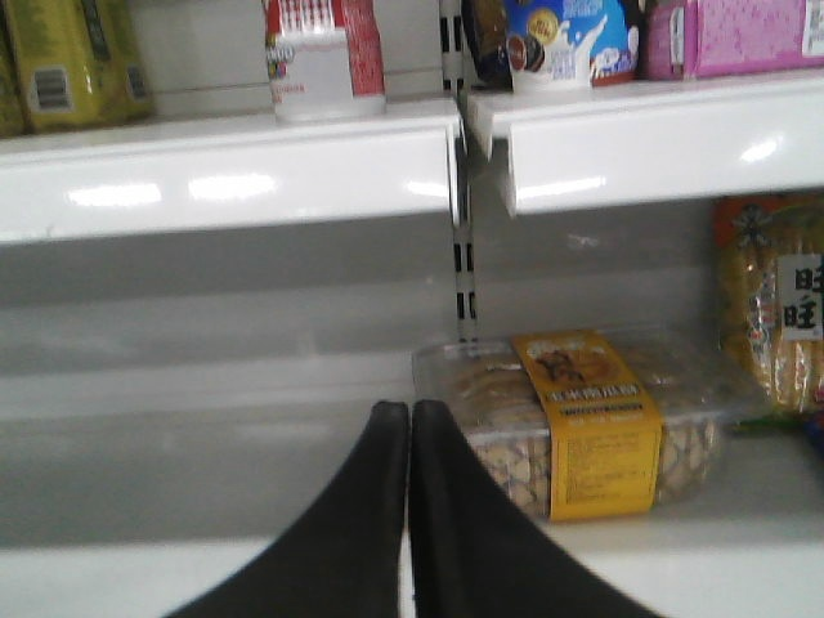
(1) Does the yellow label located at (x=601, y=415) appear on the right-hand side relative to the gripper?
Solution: yep
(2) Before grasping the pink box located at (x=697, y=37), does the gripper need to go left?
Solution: nope
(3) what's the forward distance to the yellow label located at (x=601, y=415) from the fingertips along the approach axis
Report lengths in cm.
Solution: 25.9 centimetres
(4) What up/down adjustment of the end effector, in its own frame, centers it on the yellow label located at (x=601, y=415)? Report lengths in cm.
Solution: down: 15.8 centimetres
